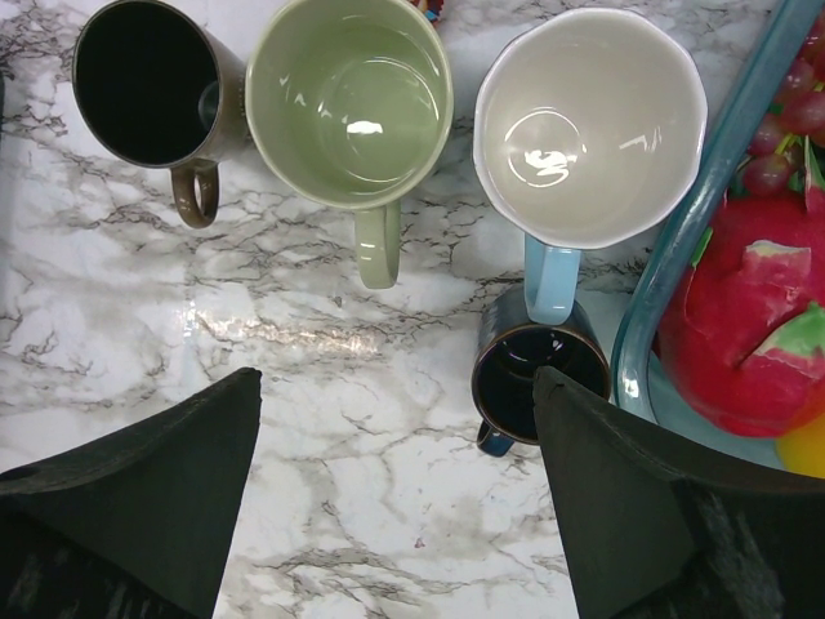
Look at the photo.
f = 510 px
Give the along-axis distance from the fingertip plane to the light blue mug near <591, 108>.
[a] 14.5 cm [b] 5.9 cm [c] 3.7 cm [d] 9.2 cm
a
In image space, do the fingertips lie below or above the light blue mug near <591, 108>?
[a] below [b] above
a
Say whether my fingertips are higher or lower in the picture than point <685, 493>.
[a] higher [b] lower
a
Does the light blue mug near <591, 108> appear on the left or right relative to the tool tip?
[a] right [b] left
a
